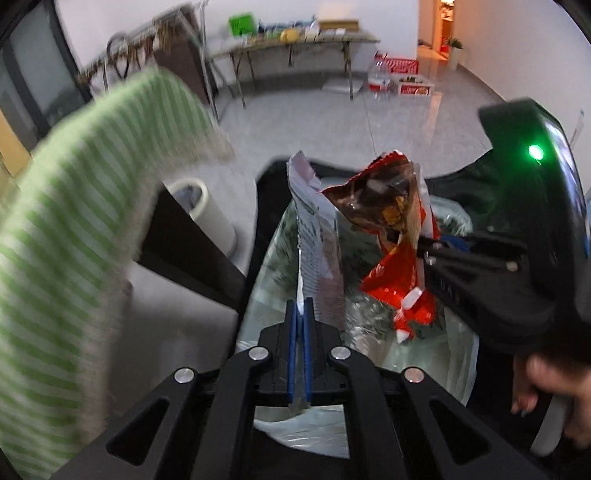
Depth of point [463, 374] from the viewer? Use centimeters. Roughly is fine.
16
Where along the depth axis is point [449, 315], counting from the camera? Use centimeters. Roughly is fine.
20
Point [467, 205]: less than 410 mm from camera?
Yep
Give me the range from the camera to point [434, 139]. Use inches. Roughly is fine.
45
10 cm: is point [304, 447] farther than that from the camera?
Yep
